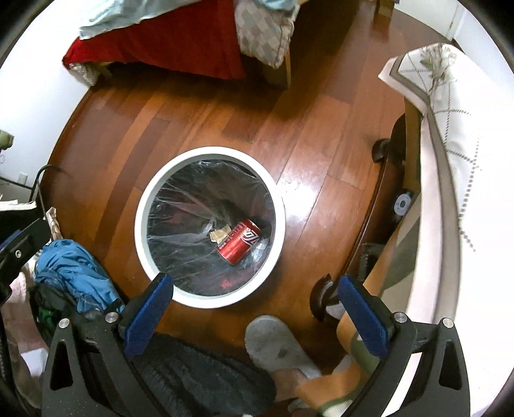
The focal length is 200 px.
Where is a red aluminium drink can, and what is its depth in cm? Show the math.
Position in the image: (239, 241)
Edges: (223, 257), (255, 225)
Size in the image = sqrt((255 - 223)^2 + (257 - 225)^2) = 45 px
Actual size ≈ 10.9 cm
Distance from the camera = focal length * actual size / size in the image = 200 * 10.9 / 45 = 48.4 cm
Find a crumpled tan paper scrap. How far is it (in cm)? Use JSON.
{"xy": [219, 235], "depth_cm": 51.8}
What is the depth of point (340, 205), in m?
0.508
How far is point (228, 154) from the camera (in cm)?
28.7
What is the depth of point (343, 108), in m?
0.552
